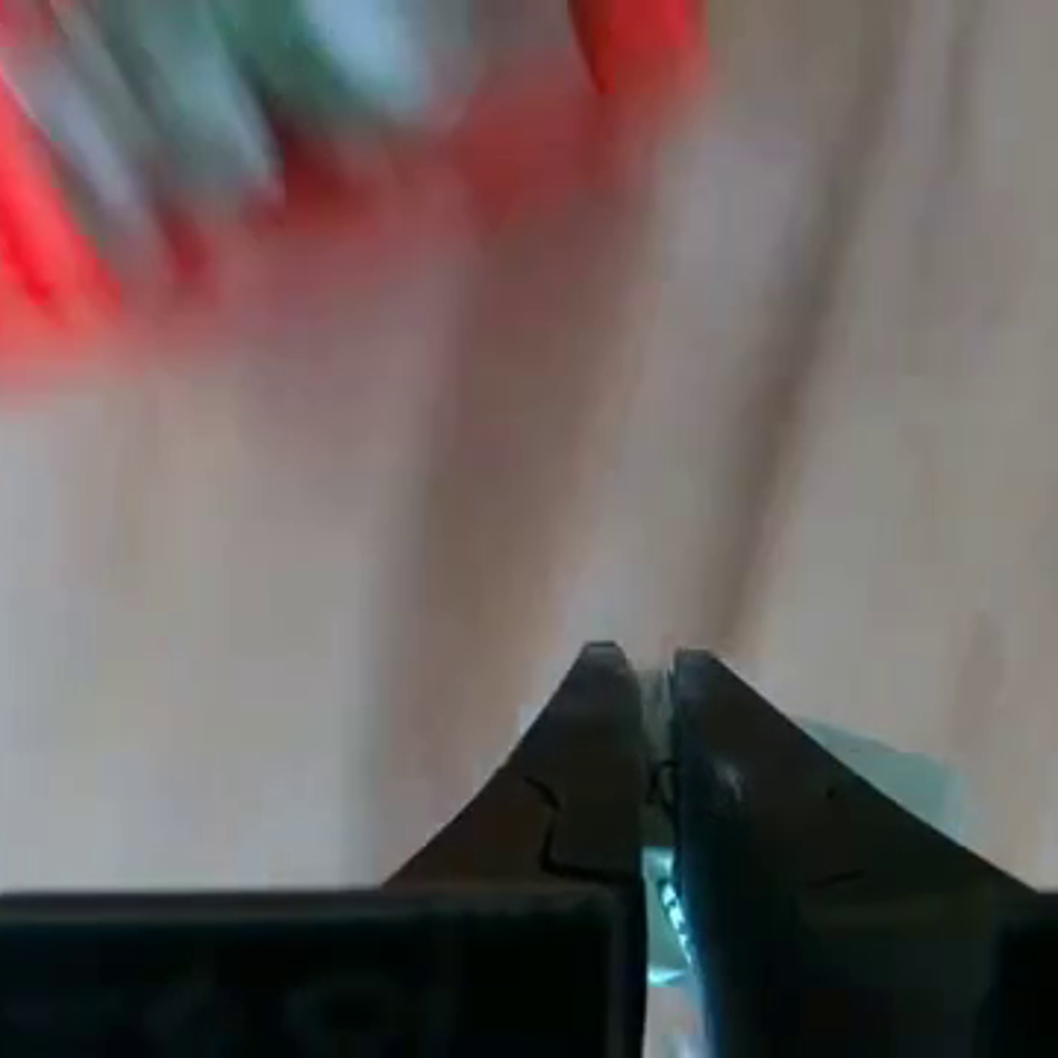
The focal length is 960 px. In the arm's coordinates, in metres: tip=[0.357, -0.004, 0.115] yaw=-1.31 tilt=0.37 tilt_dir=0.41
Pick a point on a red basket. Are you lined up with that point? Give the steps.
Red basket: pixel (10, 274)
Going straight down, the gripper lands at: (648, 631)
Offset right in the picture ≈ -0.123 m
Offset up in the picture ≈ 0.072 m
Picture right, in the arm's axes = (cos(yaw), sin(yaw)) = (cos(-1.31), sin(-1.31)) = (0.258, -0.966)
Picture up, in the arm's axes = (-sin(yaw), cos(yaw)) = (0.966, 0.258)
Move = offset right * picture right + offset up * picture up = -0.123 * (0.258, -0.966) + 0.072 * (0.966, 0.258) = (0.038, 0.137) m
Target = tip + move = (0.357, -0.004) + (0.038, 0.137) = (0.395, 0.133) m
Distance to move = sqrt(0.038^2 + 0.137^2) = 0.142 m
Lined up (within 0.02 m)? 0.142 >= 0.02, so no
